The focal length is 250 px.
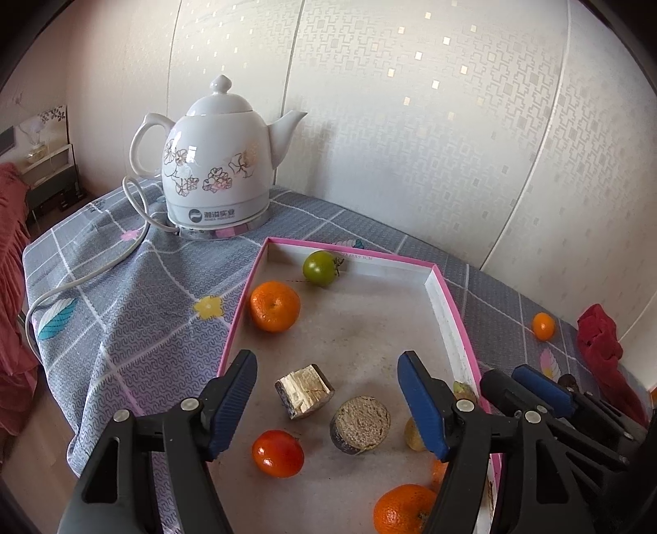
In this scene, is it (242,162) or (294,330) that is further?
(242,162)

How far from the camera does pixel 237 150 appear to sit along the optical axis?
0.759ft

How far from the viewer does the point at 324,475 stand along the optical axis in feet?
0.412

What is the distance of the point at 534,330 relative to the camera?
25.2cm

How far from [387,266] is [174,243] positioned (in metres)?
0.250

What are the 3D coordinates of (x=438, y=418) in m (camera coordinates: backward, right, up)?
(-0.068, 0.036, -0.043)

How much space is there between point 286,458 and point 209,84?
0.603 m

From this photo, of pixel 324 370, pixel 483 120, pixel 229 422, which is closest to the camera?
pixel 229 422

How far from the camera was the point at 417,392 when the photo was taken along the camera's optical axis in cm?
8.8

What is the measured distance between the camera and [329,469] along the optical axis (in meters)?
0.129

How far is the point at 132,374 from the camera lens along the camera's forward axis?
129 millimetres

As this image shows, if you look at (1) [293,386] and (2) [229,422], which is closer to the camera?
(2) [229,422]

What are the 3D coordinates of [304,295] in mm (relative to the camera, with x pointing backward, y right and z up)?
(-237, -21, -8)

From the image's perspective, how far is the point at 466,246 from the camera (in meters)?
0.340

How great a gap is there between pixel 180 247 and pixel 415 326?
10.79 inches

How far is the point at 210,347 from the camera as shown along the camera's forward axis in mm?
178

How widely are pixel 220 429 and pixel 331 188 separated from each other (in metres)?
0.388

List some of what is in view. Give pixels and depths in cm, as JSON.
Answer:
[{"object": "tray", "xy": [274, 306], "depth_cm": 18.4}]
